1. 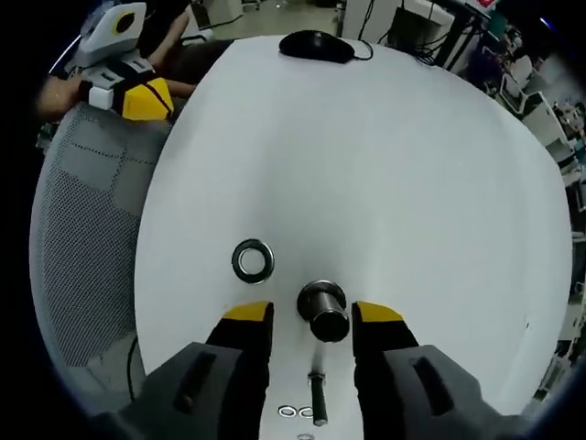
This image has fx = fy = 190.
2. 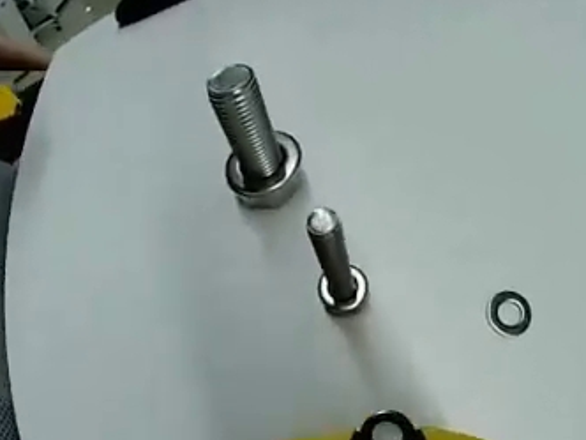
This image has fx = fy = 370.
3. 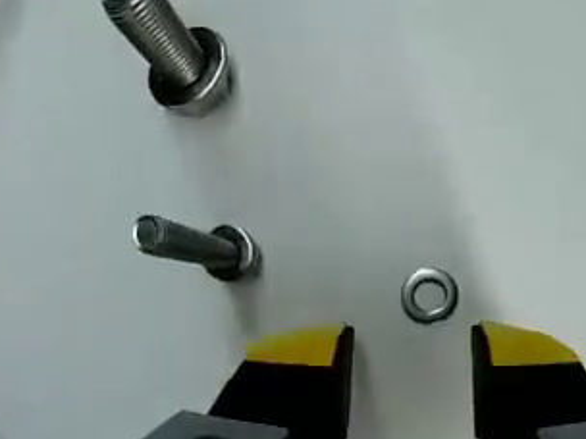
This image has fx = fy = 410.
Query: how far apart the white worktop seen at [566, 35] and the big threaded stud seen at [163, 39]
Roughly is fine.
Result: 6 in
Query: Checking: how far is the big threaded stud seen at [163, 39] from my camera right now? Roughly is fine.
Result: Its depth is about 5 in.
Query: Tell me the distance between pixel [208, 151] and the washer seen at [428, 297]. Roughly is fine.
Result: Approximately 4 in.
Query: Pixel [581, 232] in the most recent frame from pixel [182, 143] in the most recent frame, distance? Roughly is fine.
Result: 6 in or so.
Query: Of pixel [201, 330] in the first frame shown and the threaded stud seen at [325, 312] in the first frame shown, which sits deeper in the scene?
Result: Pixel [201, 330] in the first frame shown is farther.
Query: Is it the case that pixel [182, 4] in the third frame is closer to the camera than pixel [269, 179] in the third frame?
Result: no
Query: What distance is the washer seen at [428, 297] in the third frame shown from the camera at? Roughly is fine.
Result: It's 5 in away.
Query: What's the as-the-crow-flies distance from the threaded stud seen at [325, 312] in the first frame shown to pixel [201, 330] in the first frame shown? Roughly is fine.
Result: Close to 5 in.
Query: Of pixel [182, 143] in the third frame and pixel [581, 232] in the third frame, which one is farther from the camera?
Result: Pixel [182, 143] in the third frame, it's more distant.
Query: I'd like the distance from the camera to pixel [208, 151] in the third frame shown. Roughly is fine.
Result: That's 6 in.
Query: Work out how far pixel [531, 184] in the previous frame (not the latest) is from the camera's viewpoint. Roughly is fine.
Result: 6 in from the camera.
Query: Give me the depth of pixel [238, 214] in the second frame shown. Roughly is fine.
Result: Its depth is about 7 in.
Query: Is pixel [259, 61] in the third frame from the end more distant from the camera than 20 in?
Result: no
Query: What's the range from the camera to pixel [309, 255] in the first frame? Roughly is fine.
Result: Somewhere near 6 in.
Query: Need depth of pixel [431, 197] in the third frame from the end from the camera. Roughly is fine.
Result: 6 in, roughly.
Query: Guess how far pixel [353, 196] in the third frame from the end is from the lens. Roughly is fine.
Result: Pixel [353, 196] in the third frame from the end sits about 6 in away.
